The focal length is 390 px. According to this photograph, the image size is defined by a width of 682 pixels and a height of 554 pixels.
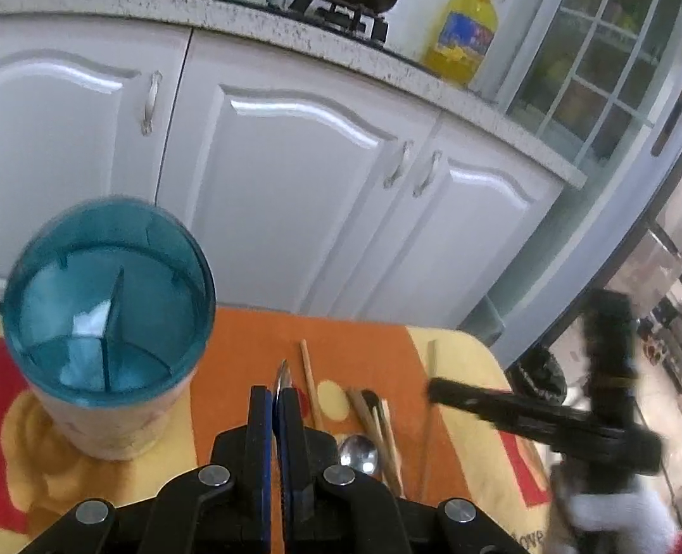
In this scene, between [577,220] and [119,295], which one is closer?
[119,295]

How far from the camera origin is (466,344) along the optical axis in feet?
1.68

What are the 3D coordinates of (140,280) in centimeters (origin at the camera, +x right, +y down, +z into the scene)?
(-12.8, 0.1, 22.7)

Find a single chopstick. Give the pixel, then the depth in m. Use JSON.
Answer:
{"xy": [428, 418], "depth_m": 0.383}

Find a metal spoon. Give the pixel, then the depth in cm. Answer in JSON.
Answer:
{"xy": [358, 453], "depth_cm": 29.6}

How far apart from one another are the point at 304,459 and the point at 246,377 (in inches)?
10.16

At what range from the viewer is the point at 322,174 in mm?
696

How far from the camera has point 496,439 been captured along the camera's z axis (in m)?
0.40

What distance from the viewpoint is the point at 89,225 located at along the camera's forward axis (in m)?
0.20

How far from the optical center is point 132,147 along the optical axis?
553 mm

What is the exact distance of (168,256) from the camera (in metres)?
0.22

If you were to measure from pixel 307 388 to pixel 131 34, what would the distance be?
0.54m

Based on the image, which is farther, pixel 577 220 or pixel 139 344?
pixel 577 220

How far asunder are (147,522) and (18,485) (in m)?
0.23

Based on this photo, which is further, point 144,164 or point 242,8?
point 144,164

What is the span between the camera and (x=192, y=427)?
26.9cm

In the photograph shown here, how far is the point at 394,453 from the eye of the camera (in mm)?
327

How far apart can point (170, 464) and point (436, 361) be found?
0.33 metres

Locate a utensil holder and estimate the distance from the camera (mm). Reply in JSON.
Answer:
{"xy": [107, 329], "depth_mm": 222}

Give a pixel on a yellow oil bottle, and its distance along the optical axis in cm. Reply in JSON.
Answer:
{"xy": [463, 36], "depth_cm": 94.7}

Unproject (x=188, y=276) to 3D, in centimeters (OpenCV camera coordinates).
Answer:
(-9.0, -0.1, 21.9)
